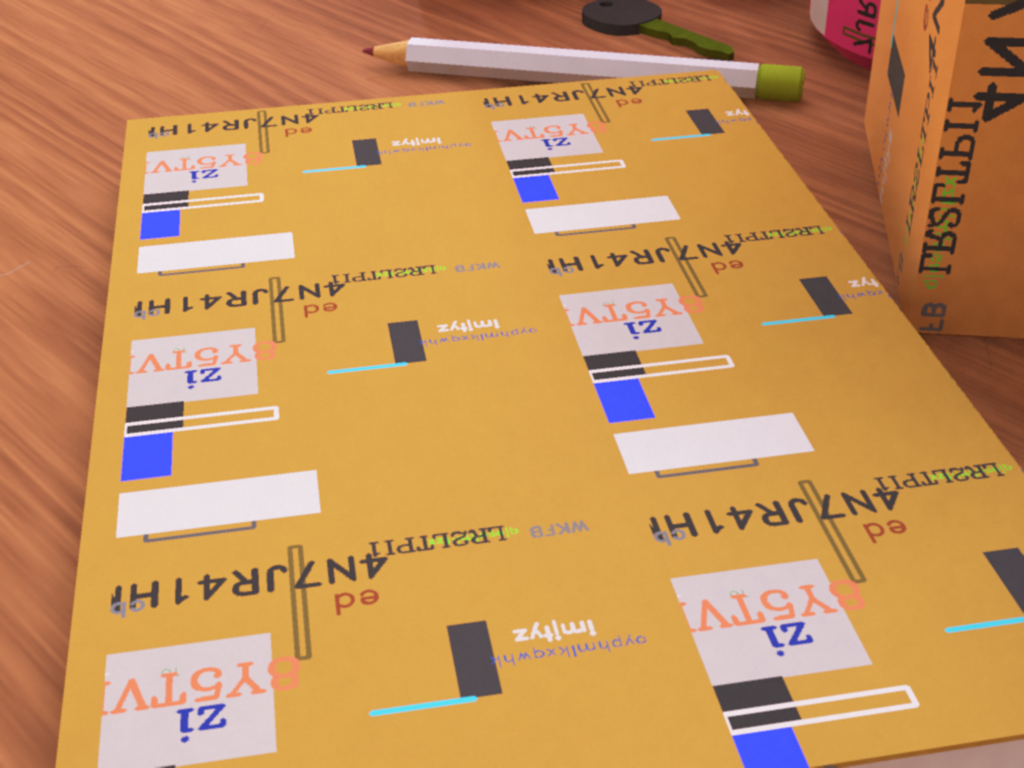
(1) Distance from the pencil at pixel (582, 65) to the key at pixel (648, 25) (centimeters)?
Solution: Roughly 4.2 centimetres.
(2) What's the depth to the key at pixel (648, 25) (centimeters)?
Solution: Roughly 39.5 centimetres.
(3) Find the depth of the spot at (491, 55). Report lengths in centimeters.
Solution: Roughly 36.8 centimetres.
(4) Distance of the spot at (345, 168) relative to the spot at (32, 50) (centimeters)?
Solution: Roughly 14.7 centimetres.
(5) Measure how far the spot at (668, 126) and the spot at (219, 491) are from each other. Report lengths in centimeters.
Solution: Roughly 14.8 centimetres.
